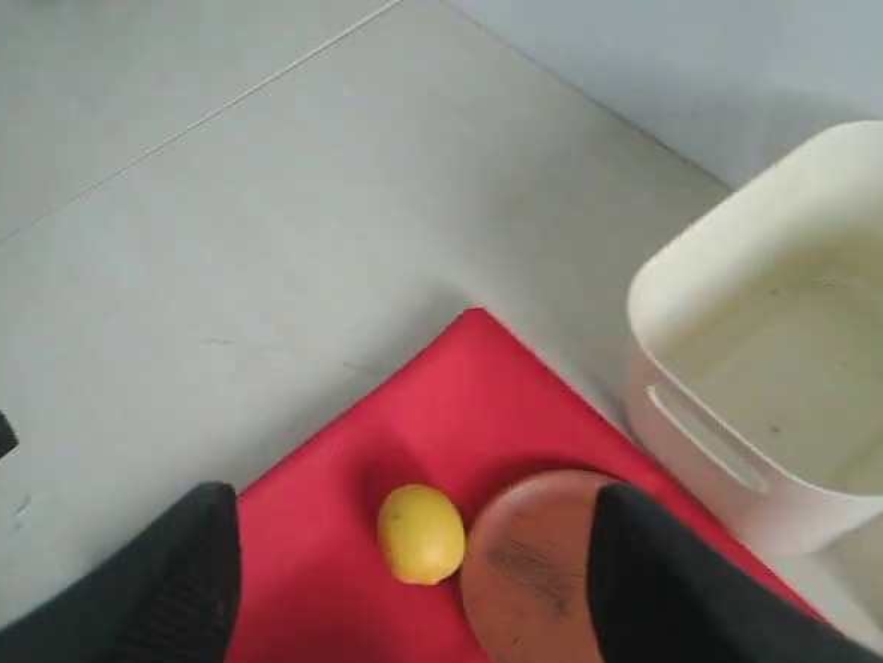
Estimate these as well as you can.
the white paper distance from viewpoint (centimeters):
white paper not visible
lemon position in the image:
419,531
